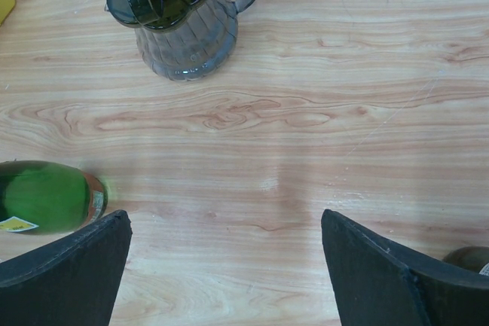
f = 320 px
Along the tool's pointing axis, how far past the tip is the grey server at pixel (184, 34)?
=> About 19.8 cm.
What depth would a depth sensor at the camera report for the green bottle at pixel (15, 197)?
=> About 24.2 cm.
Should you shift left or right to be lined up with the grey server at pixel (184, 34)?
=> Left.
Should the TCP slide left or right to align with the green bottle at pixel (15, 197)?
=> Left.
